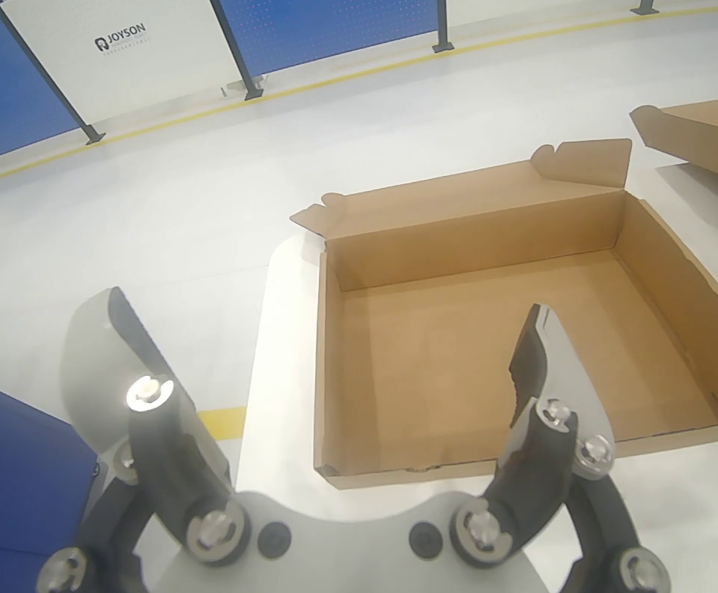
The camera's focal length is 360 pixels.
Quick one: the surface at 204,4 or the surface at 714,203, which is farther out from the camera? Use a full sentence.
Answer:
Out of the surface at 714,203 and the surface at 204,4, the one further from the camera is the surface at 204,4.
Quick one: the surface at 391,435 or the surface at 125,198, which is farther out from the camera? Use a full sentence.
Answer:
Out of the surface at 125,198 and the surface at 391,435, the one further from the camera is the surface at 125,198.
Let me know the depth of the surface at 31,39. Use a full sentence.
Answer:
From the viewpoint of this photo, the surface at 31,39 is 237cm away.
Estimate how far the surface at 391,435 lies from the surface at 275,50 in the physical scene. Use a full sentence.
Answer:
The distance from the surface at 275,50 to the surface at 391,435 is 313cm.
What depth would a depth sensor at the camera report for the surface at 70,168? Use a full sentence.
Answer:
Looking through the camera, the surface at 70,168 is about 274cm away.
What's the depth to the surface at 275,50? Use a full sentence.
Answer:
In camera coordinates, the surface at 275,50 has a depth of 263cm.
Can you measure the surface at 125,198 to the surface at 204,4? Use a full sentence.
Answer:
The Euclidean distance from the surface at 125,198 to the surface at 204,4 measures 148cm.
